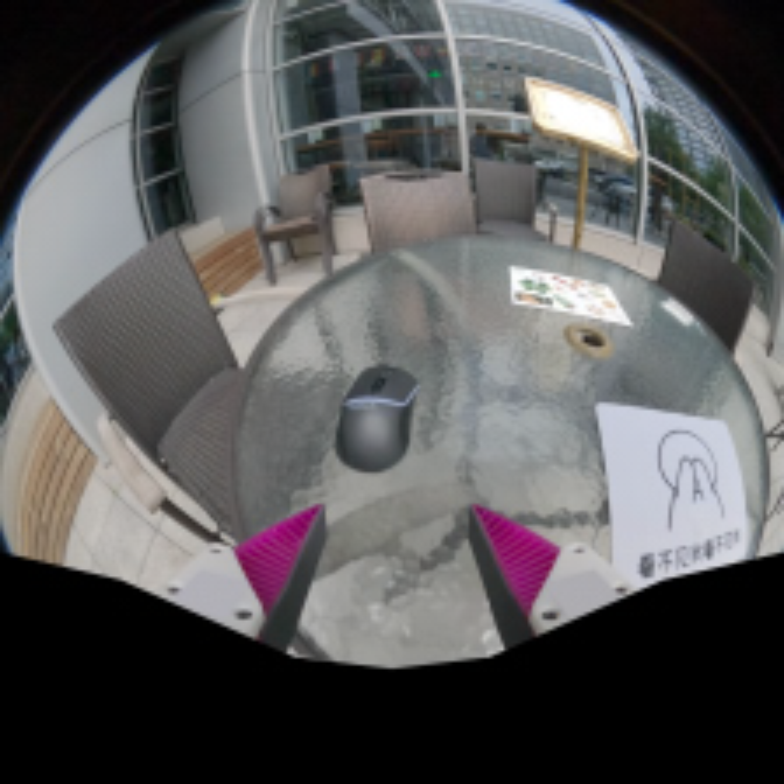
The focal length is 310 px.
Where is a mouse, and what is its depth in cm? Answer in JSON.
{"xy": [372, 428], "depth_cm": 24.6}
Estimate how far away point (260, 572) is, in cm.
8.8
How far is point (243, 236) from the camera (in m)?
2.426
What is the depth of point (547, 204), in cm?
219.6
